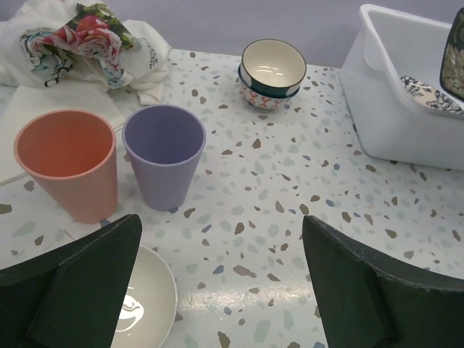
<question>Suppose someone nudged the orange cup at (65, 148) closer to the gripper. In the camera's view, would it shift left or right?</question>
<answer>Right.</answer>
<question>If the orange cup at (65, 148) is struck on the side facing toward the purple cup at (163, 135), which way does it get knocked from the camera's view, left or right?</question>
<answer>Left.</answer>
